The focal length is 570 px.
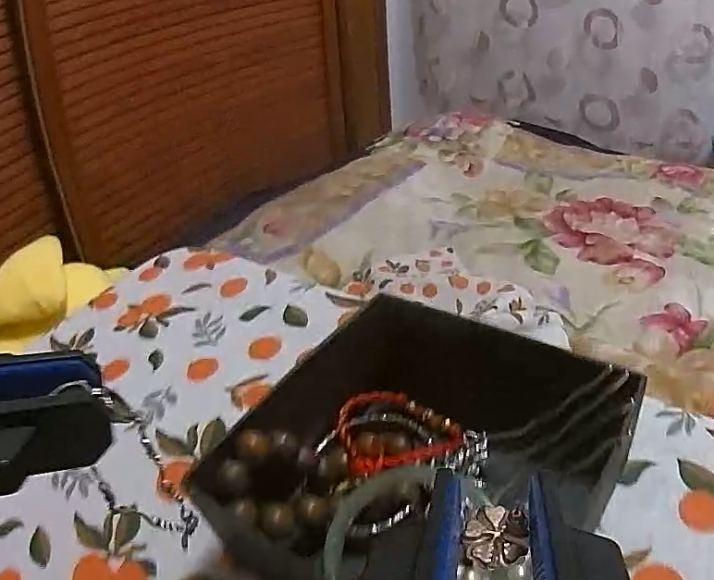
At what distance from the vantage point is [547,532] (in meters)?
0.09

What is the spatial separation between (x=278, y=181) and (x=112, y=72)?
0.50 meters

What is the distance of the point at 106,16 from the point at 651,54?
1.68 meters

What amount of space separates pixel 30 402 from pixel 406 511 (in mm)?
151

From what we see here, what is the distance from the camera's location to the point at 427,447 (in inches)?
9.23

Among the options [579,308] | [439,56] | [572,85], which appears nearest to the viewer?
[579,308]

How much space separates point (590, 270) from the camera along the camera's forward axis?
34.17 inches

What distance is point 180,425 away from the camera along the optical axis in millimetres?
297

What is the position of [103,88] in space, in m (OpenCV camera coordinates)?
(-0.448, -0.343, 0.865)

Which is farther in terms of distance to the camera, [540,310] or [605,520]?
[540,310]

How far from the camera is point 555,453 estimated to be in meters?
0.22

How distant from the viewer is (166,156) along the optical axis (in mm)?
1017

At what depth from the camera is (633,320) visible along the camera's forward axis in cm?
73.8

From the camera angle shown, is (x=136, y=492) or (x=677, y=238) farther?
(x=677, y=238)

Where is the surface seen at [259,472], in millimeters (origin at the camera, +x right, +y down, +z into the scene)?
(-39, 67, 207)

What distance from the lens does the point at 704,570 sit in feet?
0.57

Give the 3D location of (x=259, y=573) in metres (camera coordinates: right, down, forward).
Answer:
(-0.044, 0.110, 0.206)

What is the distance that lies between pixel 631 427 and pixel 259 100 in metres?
1.13

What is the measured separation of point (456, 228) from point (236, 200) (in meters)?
0.47

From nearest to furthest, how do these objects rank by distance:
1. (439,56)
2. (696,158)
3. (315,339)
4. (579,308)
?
(315,339) < (579,308) < (696,158) < (439,56)

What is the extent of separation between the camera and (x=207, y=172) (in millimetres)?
1108

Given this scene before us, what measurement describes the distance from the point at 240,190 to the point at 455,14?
4.421 feet

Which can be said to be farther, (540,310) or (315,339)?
(540,310)
